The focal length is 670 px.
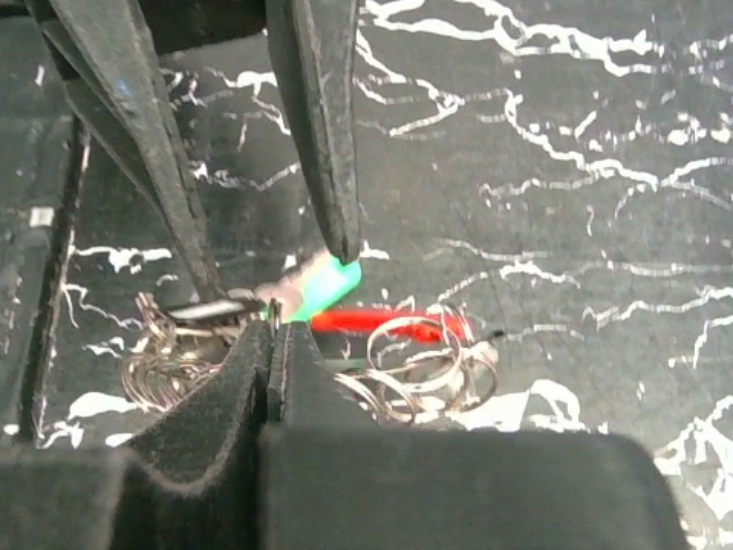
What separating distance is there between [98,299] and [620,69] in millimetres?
275

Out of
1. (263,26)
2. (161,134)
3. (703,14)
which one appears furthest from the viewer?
(703,14)

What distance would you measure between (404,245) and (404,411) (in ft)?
0.239

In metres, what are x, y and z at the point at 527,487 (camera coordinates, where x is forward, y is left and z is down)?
(0.033, -0.008, 0.010)

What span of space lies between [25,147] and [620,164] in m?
0.280

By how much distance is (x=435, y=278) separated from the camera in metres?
0.291

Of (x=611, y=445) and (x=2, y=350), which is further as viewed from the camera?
(x=2, y=350)

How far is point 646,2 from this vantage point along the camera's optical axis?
0.360m

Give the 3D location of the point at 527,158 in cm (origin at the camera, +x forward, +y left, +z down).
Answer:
(31.7, -7.5, -5.5)

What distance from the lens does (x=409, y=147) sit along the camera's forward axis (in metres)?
0.314

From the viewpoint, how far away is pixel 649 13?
35.7cm

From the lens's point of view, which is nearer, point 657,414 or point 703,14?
point 657,414

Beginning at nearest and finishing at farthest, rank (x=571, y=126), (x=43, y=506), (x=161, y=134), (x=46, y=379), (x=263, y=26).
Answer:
(x=43, y=506) < (x=161, y=134) < (x=263, y=26) < (x=46, y=379) < (x=571, y=126)

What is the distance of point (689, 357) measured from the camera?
289 mm

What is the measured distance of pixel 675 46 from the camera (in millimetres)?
351

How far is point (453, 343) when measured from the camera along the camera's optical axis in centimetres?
27.0

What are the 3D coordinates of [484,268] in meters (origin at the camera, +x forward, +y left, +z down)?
(0.295, -0.050, -0.003)

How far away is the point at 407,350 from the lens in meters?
0.276

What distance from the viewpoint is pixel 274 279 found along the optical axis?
0.283m

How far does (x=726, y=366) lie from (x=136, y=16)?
269 millimetres

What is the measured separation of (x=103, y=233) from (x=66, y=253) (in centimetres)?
1.8

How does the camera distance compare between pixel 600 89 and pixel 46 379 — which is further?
pixel 600 89

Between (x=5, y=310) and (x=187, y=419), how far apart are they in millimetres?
224
